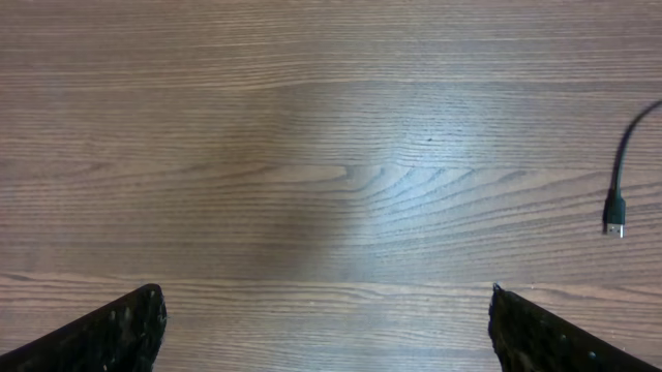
1. From this vantage point, how far off is point (272, 65) in cm? A rough figure will do. Digits only.
35
2. Is point (396, 349) out past 60 centimetres from the camera?
no
3. What's the camera depth reading for point (571, 123) in cm? A rough figure will do. Digits only.
35
